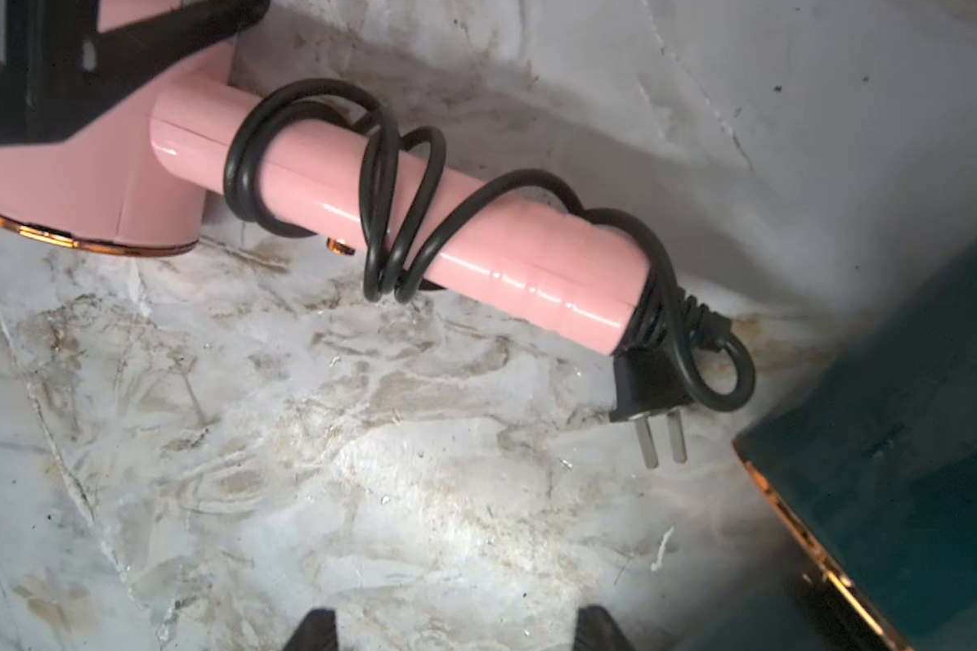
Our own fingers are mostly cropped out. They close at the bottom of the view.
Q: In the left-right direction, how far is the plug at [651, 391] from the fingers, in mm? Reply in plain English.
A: To be in line with the plug at [651, 391], the fingertips should slide 58 millimeters to the right.
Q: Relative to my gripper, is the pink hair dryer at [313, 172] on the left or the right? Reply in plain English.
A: To center on the pink hair dryer at [313, 172], the arm must translate left.
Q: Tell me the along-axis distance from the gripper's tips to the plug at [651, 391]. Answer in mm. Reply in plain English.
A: Projected onto the approach axis, the distance from the fingertips to the plug at [651, 391] comes to 79 millimeters.
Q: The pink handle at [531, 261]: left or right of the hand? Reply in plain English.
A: The pink handle at [531, 261] is positioned to the gripper's right.
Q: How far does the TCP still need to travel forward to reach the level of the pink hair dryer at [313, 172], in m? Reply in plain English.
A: Looking down the gripper's axis, the fingertips are behind the pink hair dryer at [313, 172] by 0.102 meters.
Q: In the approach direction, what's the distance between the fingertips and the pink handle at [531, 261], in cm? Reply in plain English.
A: The remaining forward travel before the fingers are even with the pink handle at [531, 261] is 8.3 centimeters.
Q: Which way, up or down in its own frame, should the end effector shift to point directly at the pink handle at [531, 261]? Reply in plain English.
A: In the gripper's frame, the vertical direction toward the pink handle at [531, 261] is up.
